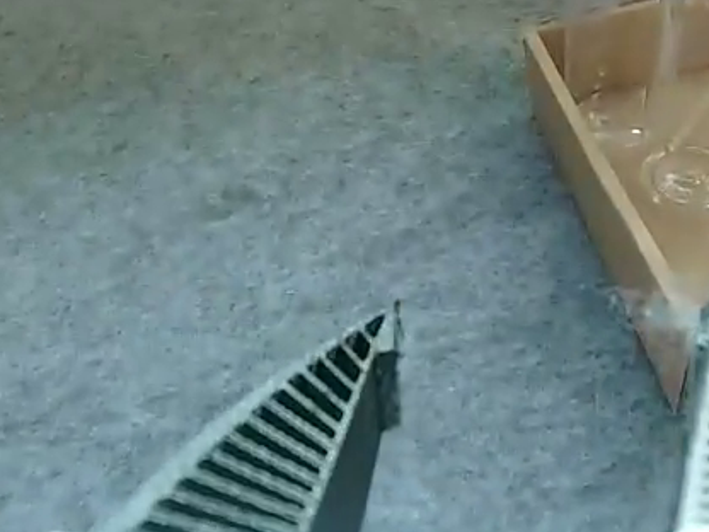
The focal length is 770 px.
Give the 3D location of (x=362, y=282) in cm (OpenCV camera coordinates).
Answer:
(0.3, 0.6, 28.4)

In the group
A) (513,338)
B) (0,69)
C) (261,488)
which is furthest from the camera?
(0,69)

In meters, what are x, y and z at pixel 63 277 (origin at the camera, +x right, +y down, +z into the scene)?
(-0.114, 0.004, 0.316)

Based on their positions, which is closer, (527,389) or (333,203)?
(527,389)

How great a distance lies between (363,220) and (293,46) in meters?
0.13

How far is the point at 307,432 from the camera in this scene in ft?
0.34

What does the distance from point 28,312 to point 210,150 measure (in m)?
0.10

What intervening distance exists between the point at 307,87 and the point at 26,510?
206mm

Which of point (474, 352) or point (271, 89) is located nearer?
point (474, 352)

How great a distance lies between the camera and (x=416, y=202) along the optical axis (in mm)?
302

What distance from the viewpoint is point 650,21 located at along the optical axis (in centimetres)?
26.8

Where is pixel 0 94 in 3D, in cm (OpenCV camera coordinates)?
(-17.8, -8.7, 40.3)

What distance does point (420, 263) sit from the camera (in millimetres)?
284

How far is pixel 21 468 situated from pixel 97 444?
2.5 centimetres

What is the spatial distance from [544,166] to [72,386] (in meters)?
0.19

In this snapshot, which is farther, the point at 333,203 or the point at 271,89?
the point at 271,89

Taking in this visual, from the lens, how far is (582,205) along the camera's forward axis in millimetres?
270

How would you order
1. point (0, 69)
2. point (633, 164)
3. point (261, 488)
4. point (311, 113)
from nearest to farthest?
point (261, 488) → point (633, 164) → point (311, 113) → point (0, 69)

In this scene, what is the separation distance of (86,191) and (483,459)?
0.21 meters

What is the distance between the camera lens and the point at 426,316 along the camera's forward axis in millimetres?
268

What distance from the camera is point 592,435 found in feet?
0.76

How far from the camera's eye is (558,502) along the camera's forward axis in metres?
0.22

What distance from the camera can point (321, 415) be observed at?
0.355ft
